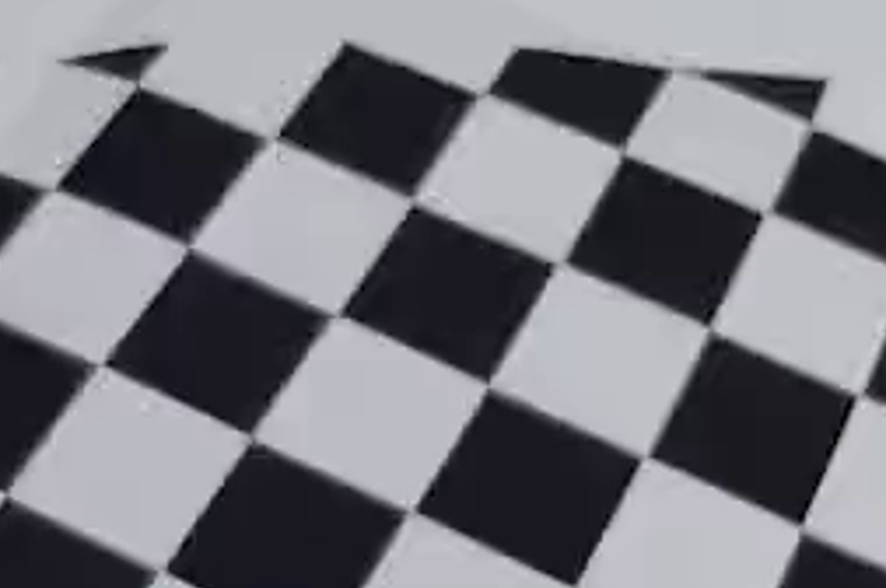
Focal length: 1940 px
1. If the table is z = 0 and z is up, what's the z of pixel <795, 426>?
It's 0.0 cm up.
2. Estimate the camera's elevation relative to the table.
The camera is at 18.6 cm.
